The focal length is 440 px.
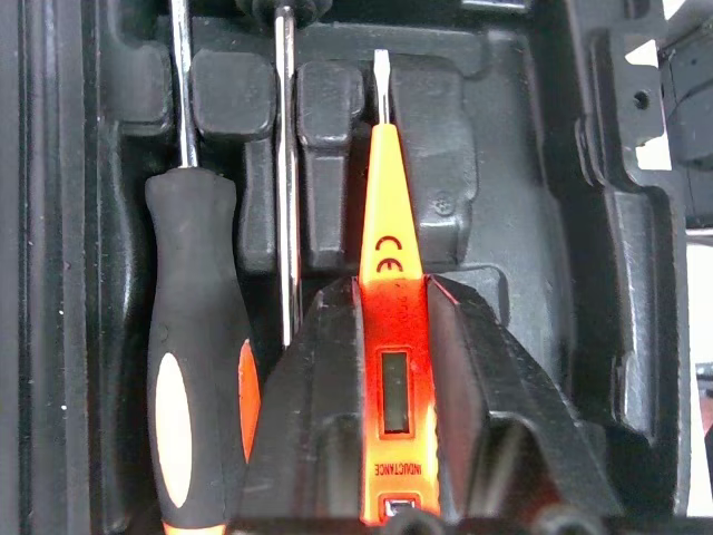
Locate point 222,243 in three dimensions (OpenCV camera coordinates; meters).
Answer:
(-0.029, -0.006, 0.095)

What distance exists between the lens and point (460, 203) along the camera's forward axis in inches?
4.04

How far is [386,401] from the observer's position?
0.302 feet

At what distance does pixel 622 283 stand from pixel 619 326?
0.036 feet

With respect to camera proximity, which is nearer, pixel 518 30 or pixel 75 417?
pixel 75 417

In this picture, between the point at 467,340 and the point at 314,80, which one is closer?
the point at 467,340

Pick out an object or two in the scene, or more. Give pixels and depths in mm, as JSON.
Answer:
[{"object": "black-and-orange screwdriver", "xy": [196, 368], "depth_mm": 88}, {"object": "orange tester screwdriver", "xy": [389, 222], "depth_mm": 96}]

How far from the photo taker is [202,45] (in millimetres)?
114

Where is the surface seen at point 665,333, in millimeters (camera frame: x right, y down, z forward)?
(76, 16, 107)

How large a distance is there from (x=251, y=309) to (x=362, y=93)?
0.057 m

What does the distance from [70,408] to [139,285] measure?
26 mm

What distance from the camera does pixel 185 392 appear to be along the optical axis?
0.285ft

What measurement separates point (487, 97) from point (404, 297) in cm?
6.8

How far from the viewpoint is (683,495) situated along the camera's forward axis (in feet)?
0.338

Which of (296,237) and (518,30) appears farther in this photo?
(518,30)

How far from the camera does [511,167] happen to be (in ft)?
0.408

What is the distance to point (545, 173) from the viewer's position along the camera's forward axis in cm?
12.5

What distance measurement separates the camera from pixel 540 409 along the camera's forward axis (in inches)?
2.39
